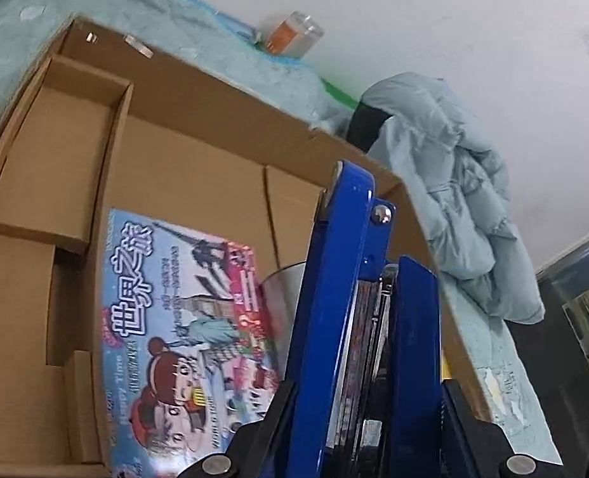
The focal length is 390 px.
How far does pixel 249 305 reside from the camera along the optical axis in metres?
0.295

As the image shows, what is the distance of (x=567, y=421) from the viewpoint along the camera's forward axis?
188.6 cm

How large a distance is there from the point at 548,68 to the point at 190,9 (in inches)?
40.41

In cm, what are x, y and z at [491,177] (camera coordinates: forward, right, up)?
(63.2, 34.6, 11.8)

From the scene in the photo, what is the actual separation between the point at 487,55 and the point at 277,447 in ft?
3.681

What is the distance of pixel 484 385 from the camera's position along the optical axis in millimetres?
538

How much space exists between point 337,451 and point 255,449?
3.2cm

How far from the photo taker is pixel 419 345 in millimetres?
106

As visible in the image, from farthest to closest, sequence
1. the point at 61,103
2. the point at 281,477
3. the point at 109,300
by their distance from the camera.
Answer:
1. the point at 61,103
2. the point at 109,300
3. the point at 281,477

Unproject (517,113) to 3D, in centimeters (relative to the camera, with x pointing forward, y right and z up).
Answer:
(110.2, 71.4, 44.5)

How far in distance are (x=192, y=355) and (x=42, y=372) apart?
10.1cm

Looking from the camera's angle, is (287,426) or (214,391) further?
(214,391)

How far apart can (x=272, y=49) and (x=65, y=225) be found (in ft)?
2.127

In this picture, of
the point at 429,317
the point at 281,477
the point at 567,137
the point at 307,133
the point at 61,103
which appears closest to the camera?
the point at 281,477

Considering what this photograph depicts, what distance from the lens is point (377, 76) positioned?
92.8cm

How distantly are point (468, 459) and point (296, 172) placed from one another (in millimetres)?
430

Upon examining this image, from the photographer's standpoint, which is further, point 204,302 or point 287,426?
point 204,302

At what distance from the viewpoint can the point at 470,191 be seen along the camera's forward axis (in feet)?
1.961

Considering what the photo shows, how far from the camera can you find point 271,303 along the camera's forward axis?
11.80 inches

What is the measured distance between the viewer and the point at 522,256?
1.993ft

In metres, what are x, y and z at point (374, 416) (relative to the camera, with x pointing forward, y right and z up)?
(0.105, 0.022, -0.052)

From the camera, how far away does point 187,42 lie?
56.3 centimetres

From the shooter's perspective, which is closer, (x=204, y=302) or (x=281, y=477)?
(x=281, y=477)
